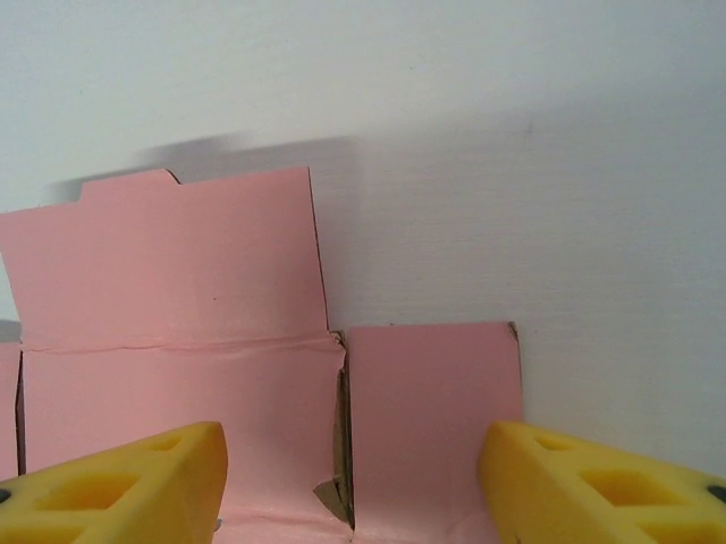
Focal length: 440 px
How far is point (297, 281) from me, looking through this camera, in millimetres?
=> 107
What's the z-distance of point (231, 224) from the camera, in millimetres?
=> 112
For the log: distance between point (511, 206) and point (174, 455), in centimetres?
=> 7.9
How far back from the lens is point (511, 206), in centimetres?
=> 9.2
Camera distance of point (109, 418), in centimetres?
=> 12.3
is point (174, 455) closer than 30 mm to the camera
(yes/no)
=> no
